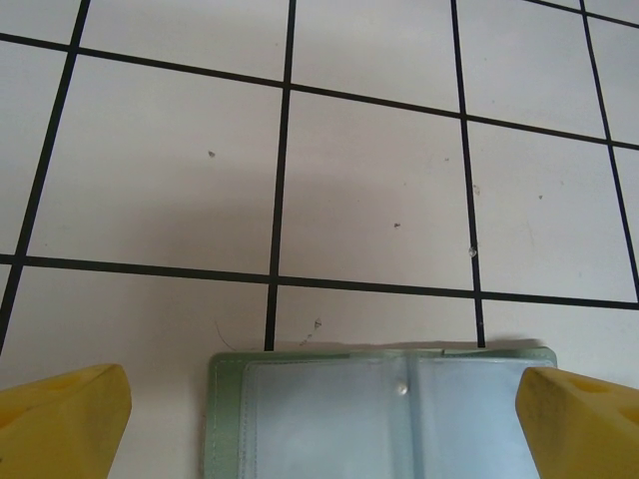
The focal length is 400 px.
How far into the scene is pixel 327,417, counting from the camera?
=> 16 cm.
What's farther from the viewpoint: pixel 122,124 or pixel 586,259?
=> Pixel 586,259.
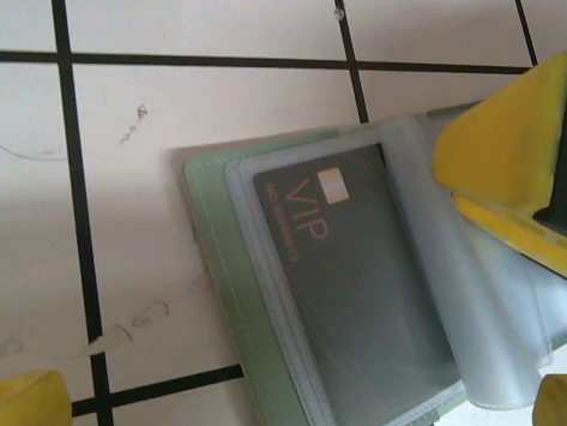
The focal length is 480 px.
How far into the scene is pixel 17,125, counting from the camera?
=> 13 cm.
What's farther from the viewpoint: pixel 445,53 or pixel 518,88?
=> Pixel 445,53.
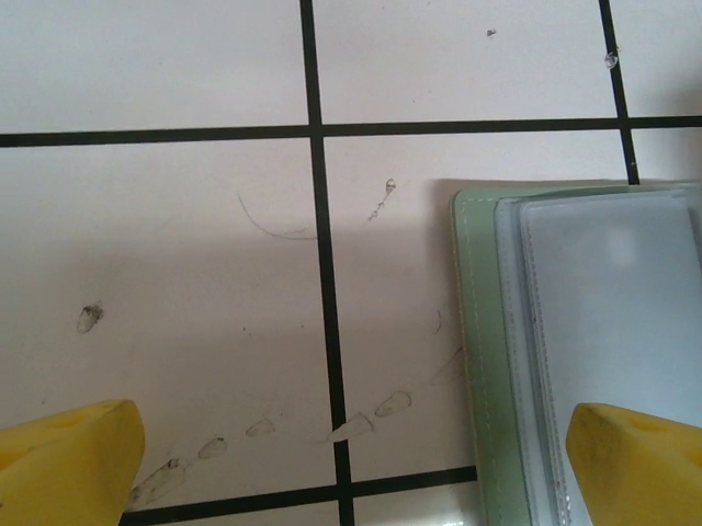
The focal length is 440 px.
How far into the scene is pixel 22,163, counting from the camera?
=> 11 cm.
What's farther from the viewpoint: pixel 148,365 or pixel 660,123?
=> Pixel 660,123.
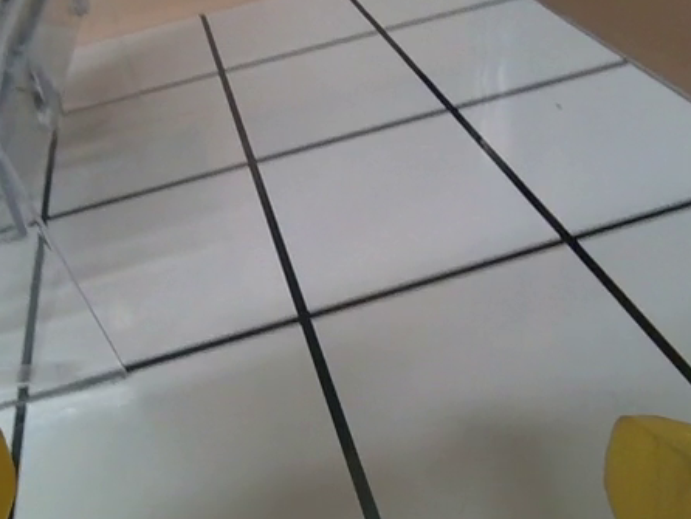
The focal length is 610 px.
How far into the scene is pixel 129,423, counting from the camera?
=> 19 cm.
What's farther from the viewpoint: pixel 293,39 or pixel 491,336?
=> Pixel 293,39.
